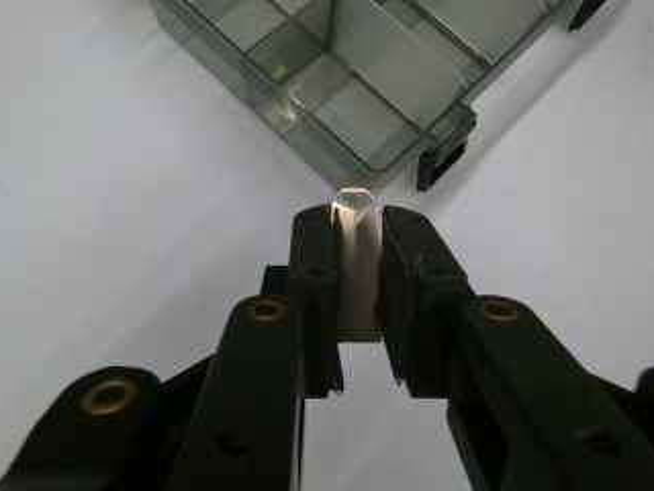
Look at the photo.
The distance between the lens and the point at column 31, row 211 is 17.4 centimeters.
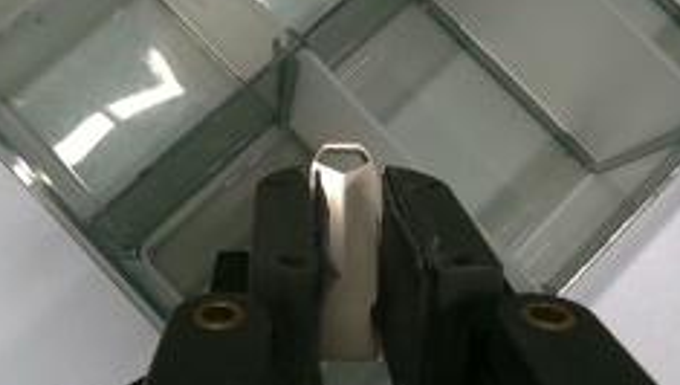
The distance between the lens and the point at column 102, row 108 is 14.7 centimeters.
